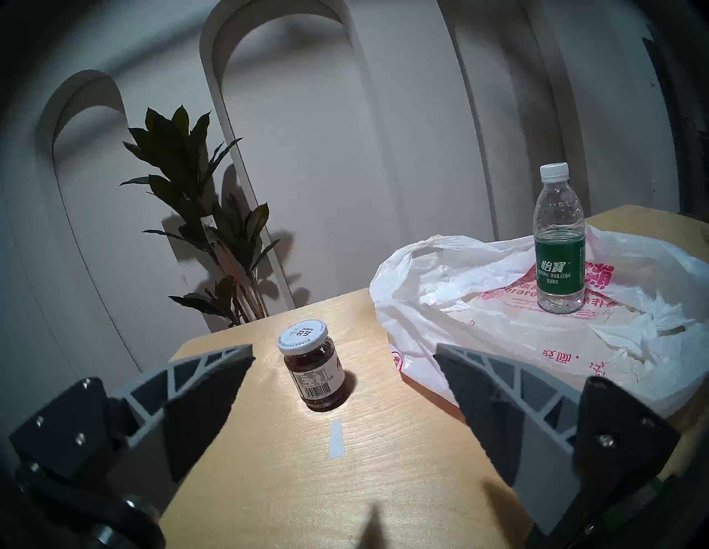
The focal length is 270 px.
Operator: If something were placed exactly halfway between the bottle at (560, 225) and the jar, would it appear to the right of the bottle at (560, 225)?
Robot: no
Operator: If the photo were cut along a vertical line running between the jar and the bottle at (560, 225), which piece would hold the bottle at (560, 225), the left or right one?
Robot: right
